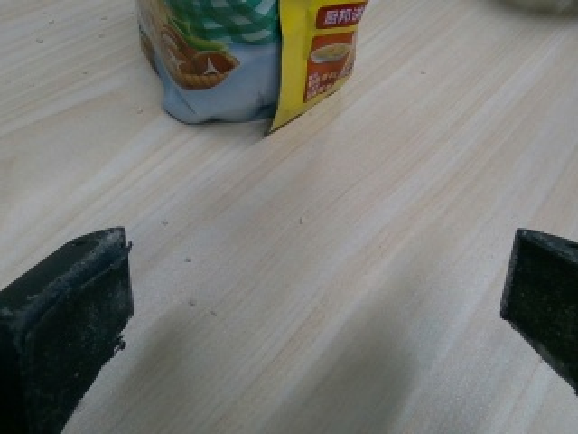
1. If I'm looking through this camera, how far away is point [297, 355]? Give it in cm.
11.3 cm
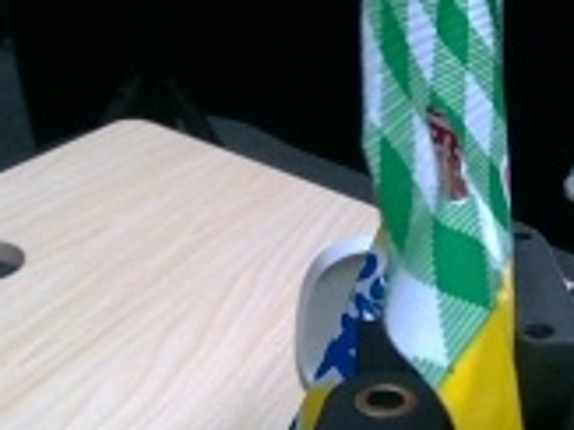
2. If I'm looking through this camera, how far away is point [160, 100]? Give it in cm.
171.9 cm
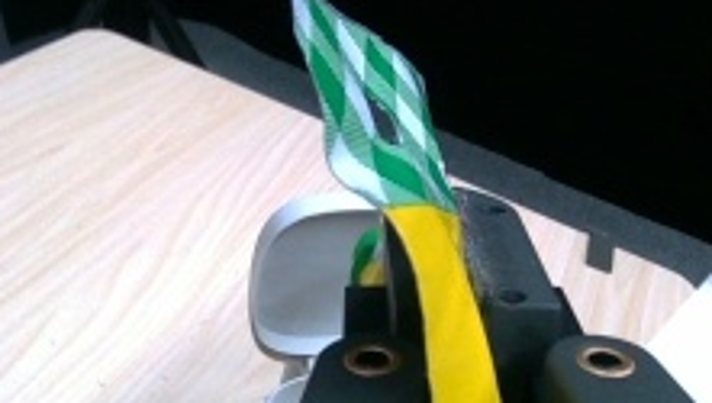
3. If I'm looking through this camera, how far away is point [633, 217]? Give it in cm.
166.7 cm
